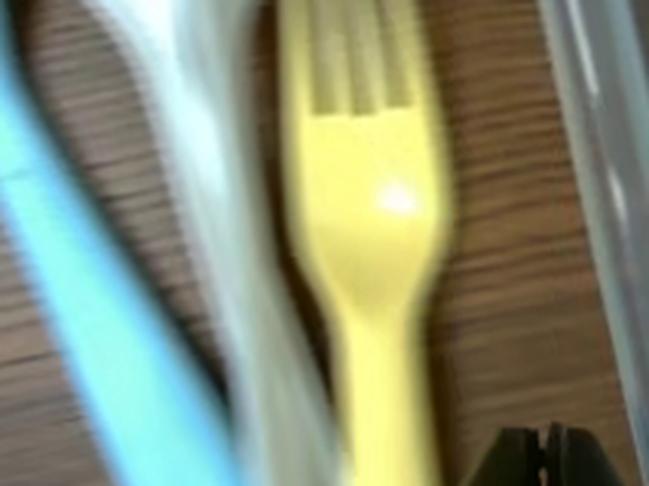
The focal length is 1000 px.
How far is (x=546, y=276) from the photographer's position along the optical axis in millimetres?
169

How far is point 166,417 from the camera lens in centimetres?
17.8

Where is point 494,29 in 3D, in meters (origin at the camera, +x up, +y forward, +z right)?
(0.037, 0.169, 0.029)

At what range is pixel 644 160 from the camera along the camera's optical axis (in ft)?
0.539

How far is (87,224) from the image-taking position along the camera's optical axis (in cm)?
18.1

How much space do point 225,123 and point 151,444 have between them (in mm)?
54

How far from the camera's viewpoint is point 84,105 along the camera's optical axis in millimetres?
185

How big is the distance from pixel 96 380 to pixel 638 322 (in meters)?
0.091

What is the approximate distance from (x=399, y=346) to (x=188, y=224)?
0.141 ft

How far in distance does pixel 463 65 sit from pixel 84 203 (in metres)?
0.069

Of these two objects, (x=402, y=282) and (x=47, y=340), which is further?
(x=47, y=340)

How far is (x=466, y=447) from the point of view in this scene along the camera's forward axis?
0.174 m

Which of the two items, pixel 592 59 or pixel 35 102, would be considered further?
pixel 35 102

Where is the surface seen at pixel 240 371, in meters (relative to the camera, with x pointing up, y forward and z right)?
(-0.021, 0.175, -0.013)

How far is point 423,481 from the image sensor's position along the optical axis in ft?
0.557

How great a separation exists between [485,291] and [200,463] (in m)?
0.054

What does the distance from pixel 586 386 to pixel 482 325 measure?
2.1 cm

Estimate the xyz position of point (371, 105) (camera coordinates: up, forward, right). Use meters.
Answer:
(0.023, 0.169, 0.008)

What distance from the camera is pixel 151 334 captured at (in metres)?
0.179

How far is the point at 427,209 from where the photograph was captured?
0.548 feet
